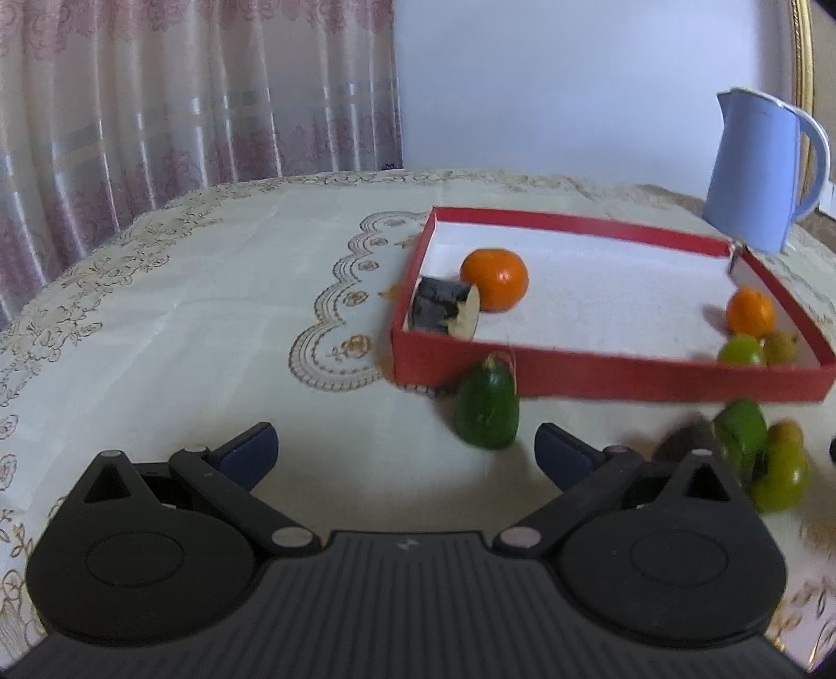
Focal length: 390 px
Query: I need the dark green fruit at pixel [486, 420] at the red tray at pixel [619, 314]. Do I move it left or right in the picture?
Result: right
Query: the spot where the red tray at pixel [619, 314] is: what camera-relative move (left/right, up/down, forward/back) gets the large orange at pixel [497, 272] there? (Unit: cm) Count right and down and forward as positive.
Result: [9.3, 2.4, 1.2]
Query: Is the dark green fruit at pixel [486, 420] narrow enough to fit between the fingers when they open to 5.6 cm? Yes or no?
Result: Yes
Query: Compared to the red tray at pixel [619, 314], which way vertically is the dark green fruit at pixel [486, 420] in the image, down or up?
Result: down
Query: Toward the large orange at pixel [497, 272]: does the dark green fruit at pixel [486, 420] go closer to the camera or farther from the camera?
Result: farther
